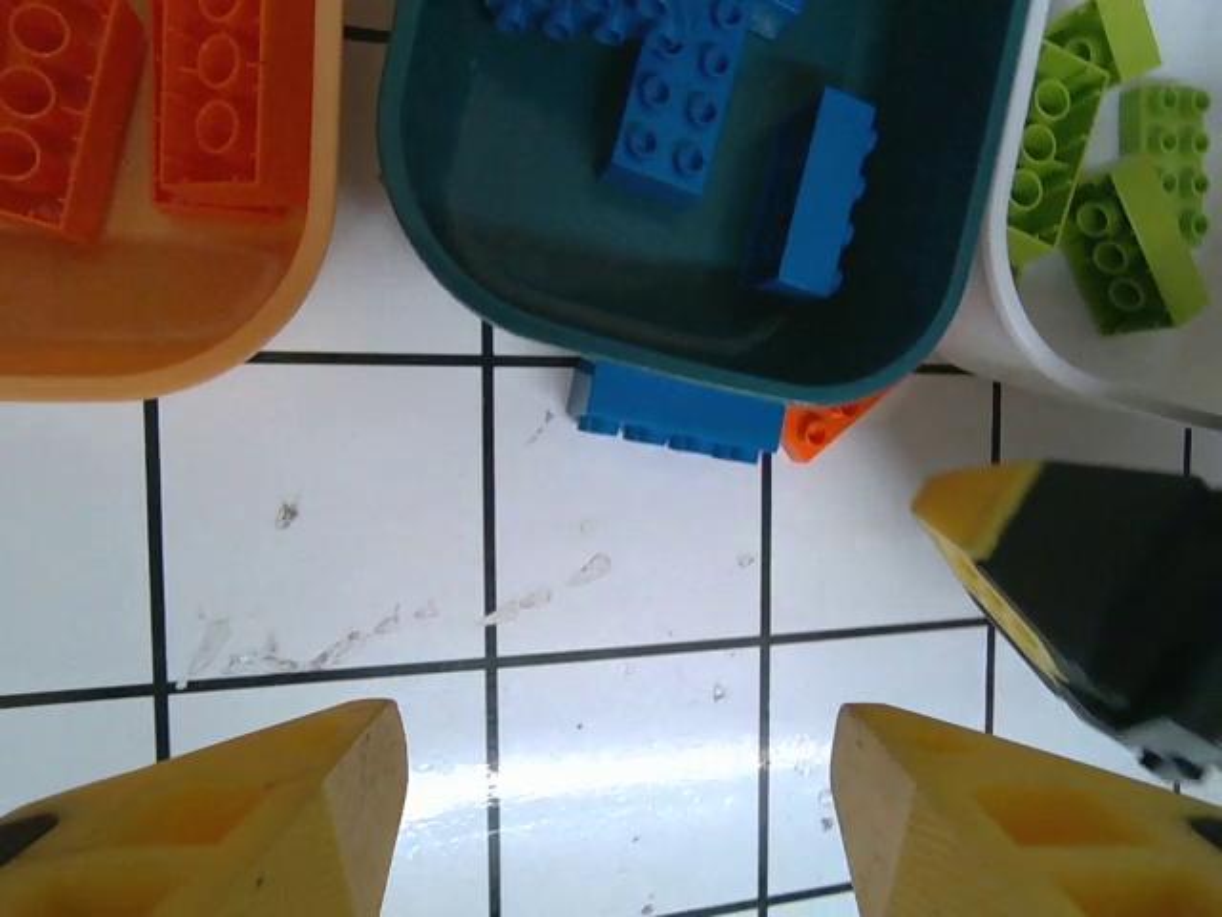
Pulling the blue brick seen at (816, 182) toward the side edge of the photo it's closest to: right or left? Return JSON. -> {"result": "right"}
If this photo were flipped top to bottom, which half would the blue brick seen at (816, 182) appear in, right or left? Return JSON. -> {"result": "right"}
